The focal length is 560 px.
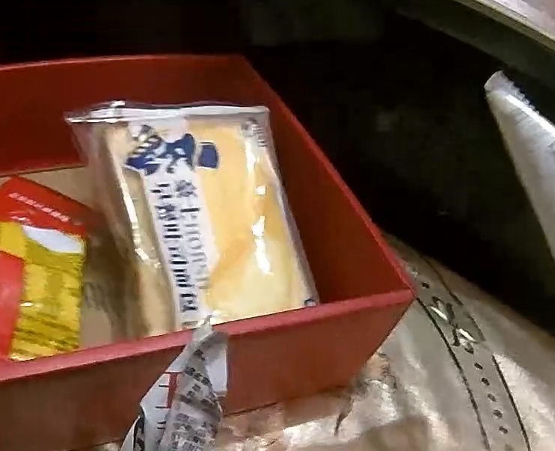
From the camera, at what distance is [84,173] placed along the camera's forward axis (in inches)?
12.06

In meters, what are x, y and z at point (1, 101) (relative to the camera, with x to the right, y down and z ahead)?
(-0.141, -0.072, 0.266)

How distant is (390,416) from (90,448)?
140 millimetres

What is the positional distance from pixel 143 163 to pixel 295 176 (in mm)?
77

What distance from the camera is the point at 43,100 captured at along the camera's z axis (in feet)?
0.916

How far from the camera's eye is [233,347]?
183 mm

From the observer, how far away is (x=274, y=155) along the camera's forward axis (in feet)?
0.896

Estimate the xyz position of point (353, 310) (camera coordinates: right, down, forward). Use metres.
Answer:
(0.028, 0.030, 0.200)

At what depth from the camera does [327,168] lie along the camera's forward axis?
257 mm

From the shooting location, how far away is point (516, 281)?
0.338 meters

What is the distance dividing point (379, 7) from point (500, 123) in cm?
14.1

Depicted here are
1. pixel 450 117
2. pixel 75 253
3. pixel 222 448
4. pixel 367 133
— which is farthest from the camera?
pixel 367 133

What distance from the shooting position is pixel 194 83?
1.042ft

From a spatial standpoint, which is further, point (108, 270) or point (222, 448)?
point (108, 270)

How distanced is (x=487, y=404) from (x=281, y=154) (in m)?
0.169

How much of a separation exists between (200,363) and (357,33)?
0.693 feet

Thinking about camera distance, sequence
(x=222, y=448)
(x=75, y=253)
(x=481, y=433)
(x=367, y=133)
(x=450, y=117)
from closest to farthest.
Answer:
1. (x=222, y=448)
2. (x=75, y=253)
3. (x=481, y=433)
4. (x=450, y=117)
5. (x=367, y=133)

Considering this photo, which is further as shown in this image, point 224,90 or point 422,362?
point 224,90

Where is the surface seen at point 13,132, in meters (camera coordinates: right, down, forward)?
(-0.141, -0.057, 0.282)

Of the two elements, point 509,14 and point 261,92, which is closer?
point 509,14

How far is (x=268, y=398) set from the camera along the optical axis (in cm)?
22.7

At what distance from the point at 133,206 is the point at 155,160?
26 millimetres

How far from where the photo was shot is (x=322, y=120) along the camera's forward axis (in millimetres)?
330
